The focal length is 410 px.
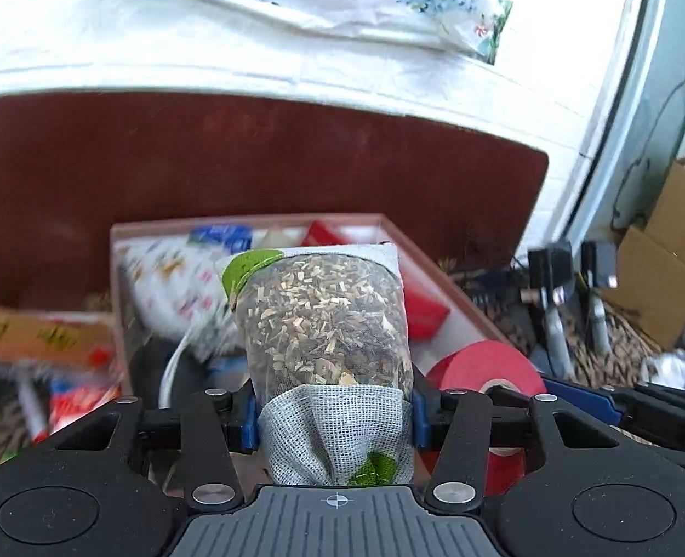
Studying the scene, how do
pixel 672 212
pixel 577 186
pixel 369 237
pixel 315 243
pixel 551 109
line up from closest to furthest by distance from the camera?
pixel 315 243, pixel 369 237, pixel 551 109, pixel 577 186, pixel 672 212

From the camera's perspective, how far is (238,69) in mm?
342

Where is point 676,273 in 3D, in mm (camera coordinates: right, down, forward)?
(1086, -13, 1002)

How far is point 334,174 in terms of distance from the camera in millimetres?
440

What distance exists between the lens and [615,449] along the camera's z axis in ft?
0.205

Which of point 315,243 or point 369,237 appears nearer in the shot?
point 315,243

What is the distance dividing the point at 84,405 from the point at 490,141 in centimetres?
57.7

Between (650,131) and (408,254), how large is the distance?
1.072 m

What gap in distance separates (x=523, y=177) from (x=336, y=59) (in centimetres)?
39.5

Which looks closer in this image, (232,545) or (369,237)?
(232,545)

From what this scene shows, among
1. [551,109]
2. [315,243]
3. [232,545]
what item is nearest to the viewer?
[232,545]

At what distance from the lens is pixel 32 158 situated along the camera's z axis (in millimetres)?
264

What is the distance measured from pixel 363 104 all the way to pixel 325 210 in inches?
5.14

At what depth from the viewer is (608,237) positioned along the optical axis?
1.108 metres

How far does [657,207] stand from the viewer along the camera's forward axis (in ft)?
3.448

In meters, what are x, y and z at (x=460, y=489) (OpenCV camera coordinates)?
(0.020, 0.036, 0.061)

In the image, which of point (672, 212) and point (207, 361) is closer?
point (207, 361)

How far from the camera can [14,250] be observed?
292 mm

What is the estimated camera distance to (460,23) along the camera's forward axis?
0.372 m

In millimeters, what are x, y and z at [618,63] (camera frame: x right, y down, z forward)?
(613, -472, 658)

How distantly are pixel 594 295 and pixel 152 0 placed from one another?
698mm

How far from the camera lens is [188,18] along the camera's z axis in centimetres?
28.8

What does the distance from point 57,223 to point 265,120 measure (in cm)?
22.0
